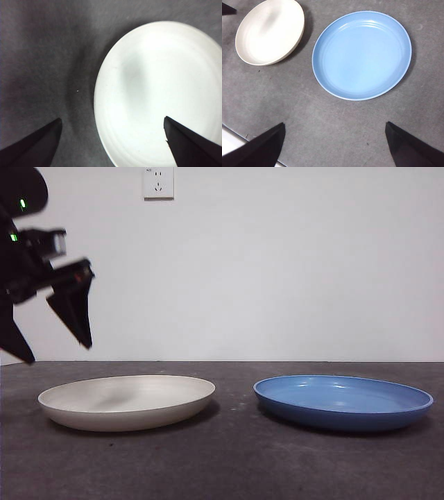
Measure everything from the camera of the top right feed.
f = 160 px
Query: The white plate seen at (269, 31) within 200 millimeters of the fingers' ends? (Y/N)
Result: N
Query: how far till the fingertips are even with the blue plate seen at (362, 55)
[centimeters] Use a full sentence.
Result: The remaining forward travel before the fingers are even with the blue plate seen at (362, 55) is 25.5 centimeters.
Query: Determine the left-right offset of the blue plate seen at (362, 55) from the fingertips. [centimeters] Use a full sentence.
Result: I need to move sideways to line up with the blue plate seen at (362, 55), and the move is 5.8 centimeters to the right.
